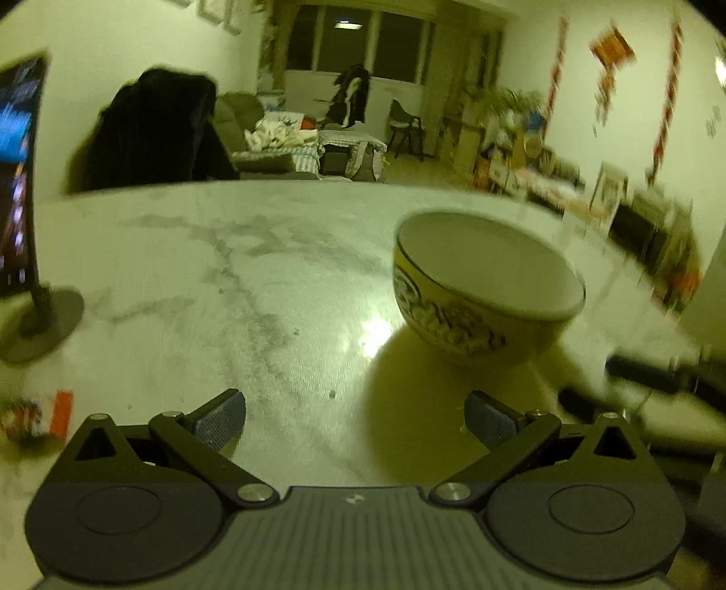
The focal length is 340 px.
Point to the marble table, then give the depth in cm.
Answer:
(204,281), 24.8 cm

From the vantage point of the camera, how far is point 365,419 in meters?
0.170

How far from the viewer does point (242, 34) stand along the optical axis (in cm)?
237.4

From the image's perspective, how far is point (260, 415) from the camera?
163 mm

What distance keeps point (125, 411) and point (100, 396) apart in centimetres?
2.3

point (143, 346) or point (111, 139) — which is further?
point (111, 139)

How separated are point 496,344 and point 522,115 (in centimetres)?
347.8

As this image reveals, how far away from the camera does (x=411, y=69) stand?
3869 mm

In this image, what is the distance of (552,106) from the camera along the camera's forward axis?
232.7 centimetres

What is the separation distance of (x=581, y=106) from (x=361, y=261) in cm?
301.9

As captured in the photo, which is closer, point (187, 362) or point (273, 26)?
point (187, 362)

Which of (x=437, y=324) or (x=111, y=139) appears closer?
(x=437, y=324)

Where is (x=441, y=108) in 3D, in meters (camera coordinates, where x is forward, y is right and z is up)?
(4.068, 1.209, 2.867)

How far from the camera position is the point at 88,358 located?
6.58 inches

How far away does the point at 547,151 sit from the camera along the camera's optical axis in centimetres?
249.3

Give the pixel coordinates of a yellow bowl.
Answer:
[486, 290]

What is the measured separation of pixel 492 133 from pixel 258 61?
289.0 cm

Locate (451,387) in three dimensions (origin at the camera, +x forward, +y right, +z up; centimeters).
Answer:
(19.4, 5.8, -4.7)

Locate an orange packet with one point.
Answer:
[59, 413]

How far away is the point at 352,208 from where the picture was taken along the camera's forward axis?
39.9 centimetres
